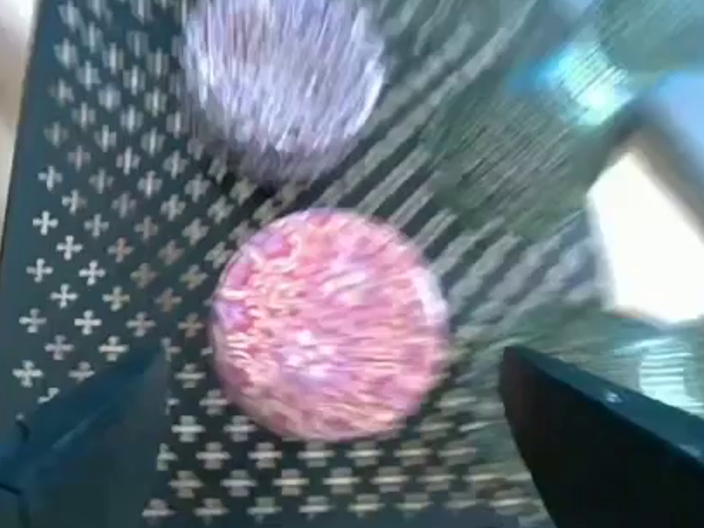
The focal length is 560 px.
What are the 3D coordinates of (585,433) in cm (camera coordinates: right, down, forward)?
(3.4, 2.5, 8.5)

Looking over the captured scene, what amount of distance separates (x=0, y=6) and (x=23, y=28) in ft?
0.07

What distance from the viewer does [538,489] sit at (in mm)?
97

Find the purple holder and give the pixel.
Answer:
(282, 63)

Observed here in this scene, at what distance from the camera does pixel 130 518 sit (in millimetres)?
84

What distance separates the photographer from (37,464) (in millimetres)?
58

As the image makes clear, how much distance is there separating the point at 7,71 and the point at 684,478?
365 mm

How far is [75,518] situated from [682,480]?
0.238 feet

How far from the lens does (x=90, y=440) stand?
69 millimetres

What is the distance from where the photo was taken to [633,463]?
0.08 meters

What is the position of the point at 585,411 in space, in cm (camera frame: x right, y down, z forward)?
(3.4, 2.1, 8.5)

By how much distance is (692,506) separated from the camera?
0.221 ft

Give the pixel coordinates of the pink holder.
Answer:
(326,333)

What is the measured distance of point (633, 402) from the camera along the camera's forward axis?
8.3 centimetres

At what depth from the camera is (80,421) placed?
0.07 m
